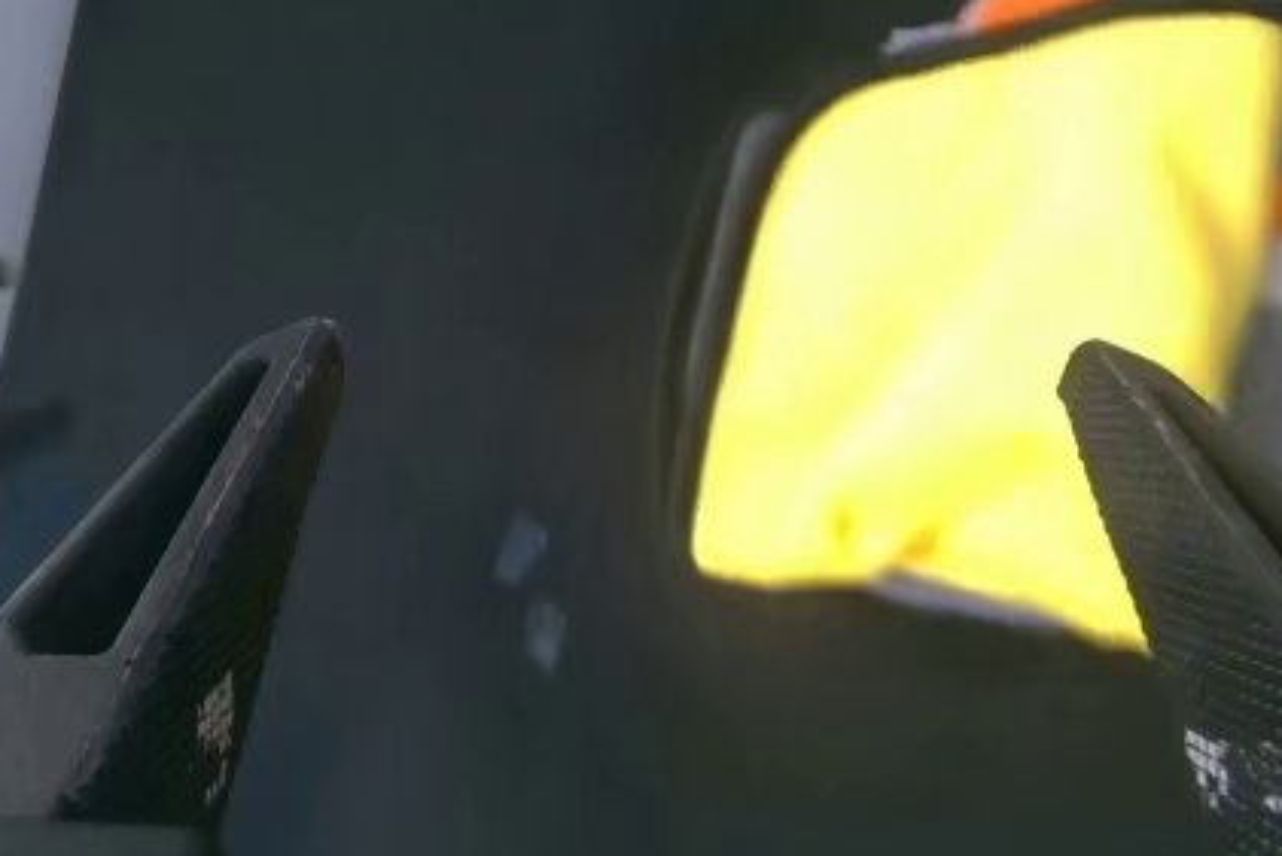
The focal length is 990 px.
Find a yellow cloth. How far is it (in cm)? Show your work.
Position in the image: (1021, 202)
Endpoints: (938, 580), (1047, 36)
Size in the image = √((1047 − 938)² + (580 − 36)²) = 555 px
Real size ≈ 14.4 cm
Distance from the camera = focal length × real size / size in the image = 990 × 14.4 / 555 = 25.7 cm
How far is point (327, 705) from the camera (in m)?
0.491
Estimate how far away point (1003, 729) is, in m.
0.304
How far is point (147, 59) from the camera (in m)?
0.712
